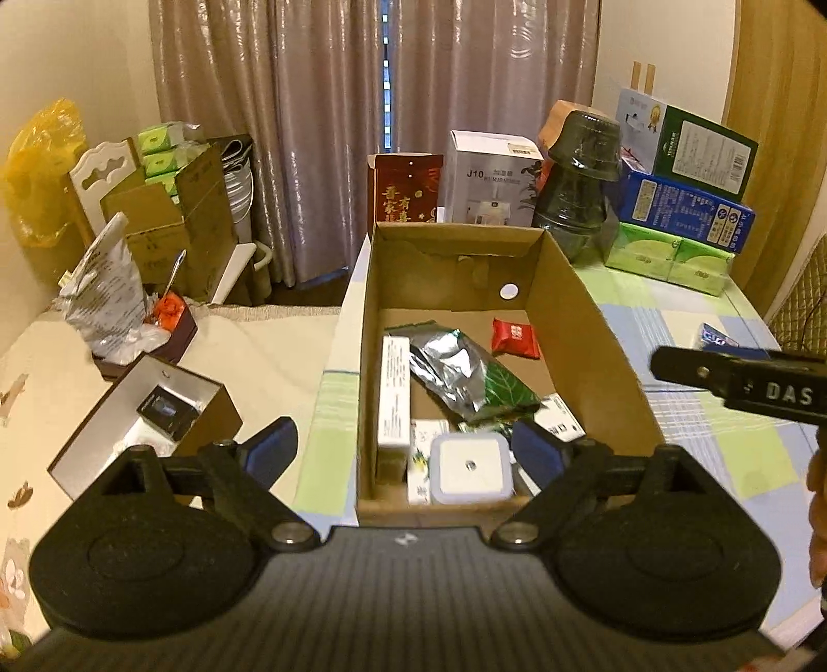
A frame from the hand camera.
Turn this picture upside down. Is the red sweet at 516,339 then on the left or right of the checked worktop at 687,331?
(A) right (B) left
(A)
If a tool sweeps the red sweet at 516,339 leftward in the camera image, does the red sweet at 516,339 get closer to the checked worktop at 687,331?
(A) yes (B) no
(B)
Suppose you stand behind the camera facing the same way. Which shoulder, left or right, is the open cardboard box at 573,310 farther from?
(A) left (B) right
(A)
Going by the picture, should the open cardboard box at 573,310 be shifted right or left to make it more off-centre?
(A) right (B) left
(A)
